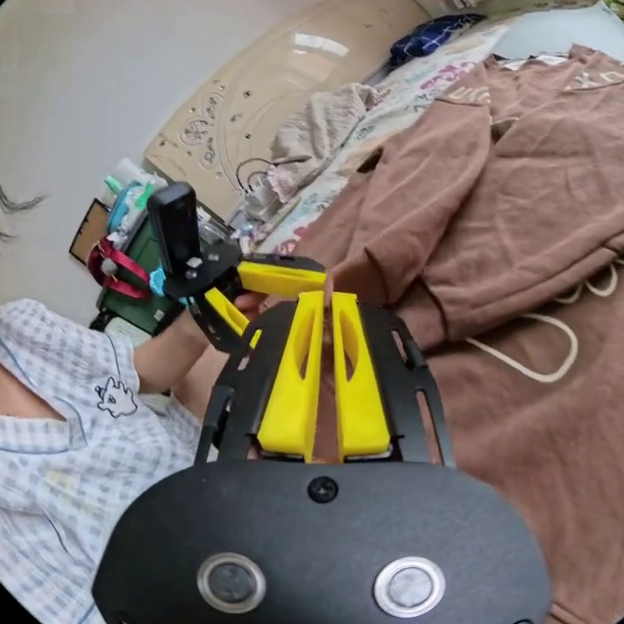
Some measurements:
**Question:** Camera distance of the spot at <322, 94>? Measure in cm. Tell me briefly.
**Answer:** In camera coordinates, the spot at <322, 94> has a depth of 112.6cm.

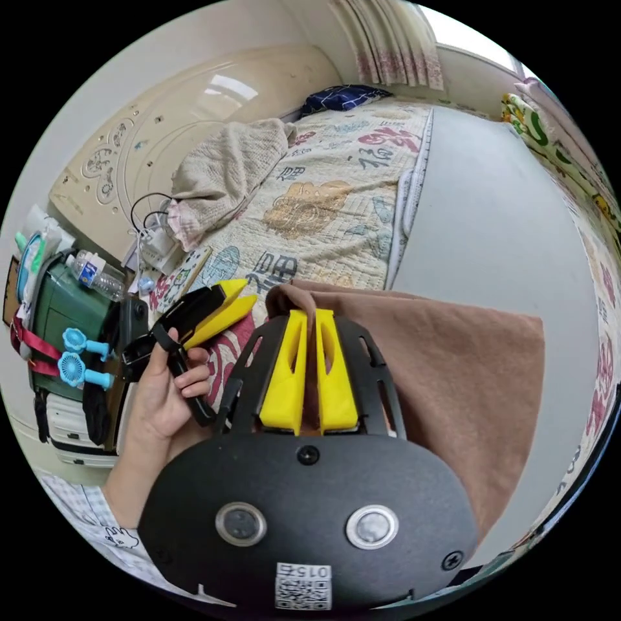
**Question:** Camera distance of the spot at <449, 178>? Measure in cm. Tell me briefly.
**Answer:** In camera coordinates, the spot at <449, 178> has a depth of 30.9cm.

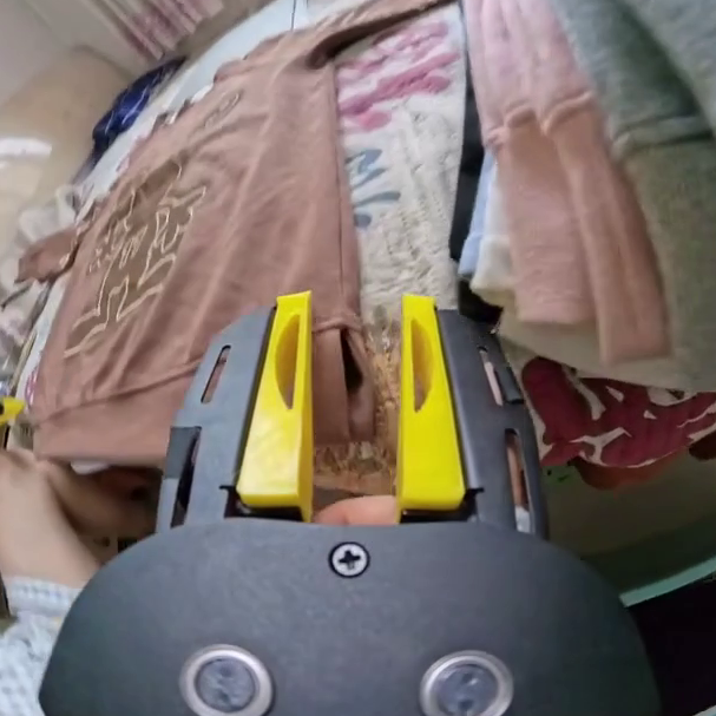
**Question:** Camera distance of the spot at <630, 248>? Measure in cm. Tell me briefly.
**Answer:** In camera coordinates, the spot at <630, 248> has a depth of 10.0cm.

